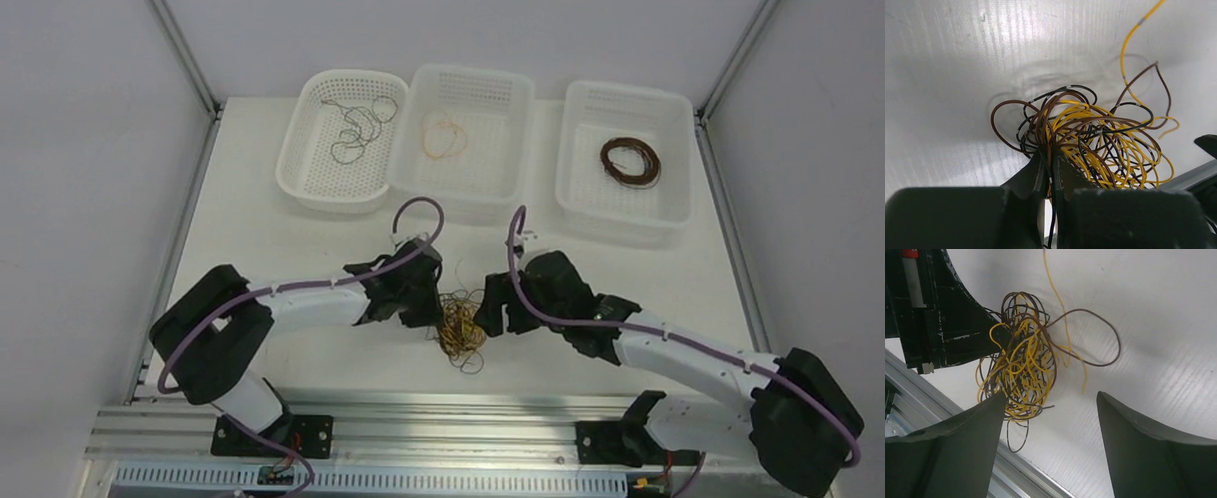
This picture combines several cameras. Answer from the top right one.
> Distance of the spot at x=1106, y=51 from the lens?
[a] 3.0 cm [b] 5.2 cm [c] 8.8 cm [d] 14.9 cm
d
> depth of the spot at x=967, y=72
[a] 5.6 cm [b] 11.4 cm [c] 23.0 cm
b
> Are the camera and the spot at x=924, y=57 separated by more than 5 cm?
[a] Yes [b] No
a
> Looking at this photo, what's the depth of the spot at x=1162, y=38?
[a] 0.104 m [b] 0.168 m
b
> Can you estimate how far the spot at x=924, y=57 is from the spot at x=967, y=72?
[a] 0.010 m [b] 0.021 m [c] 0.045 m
b
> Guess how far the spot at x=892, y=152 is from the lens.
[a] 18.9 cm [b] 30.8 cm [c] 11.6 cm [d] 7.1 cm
c
